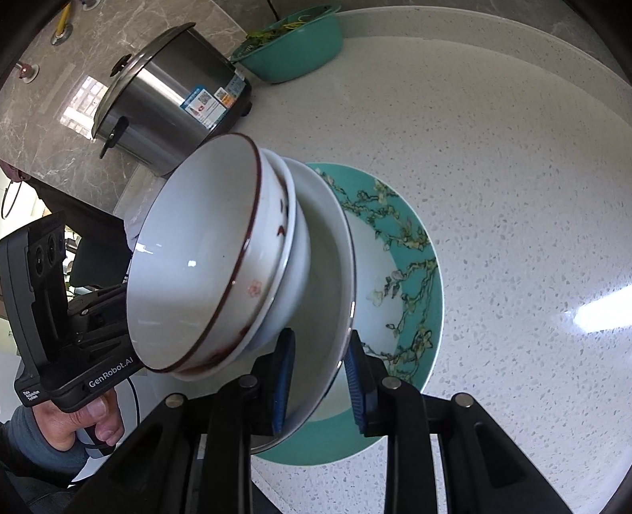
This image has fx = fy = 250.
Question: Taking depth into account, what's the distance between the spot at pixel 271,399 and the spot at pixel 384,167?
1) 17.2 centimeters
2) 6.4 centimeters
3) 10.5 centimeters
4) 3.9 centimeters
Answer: 1

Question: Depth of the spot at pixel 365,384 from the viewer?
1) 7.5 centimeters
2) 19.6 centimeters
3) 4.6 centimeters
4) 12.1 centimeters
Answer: 1

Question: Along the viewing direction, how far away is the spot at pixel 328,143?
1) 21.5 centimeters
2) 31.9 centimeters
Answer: 1

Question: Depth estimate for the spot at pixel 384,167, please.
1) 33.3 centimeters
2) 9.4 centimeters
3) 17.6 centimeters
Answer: 3

